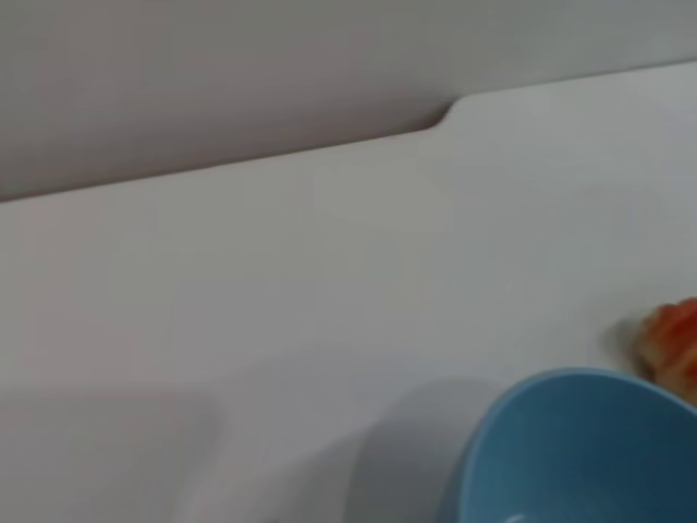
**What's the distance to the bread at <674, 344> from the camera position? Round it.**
34 centimeters

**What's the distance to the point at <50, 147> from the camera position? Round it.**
32 centimeters

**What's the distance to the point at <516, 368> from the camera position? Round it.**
34 centimeters

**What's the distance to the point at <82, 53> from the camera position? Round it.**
28 centimeters

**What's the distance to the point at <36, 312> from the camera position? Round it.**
27 centimeters

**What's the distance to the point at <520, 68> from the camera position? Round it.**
48 centimeters

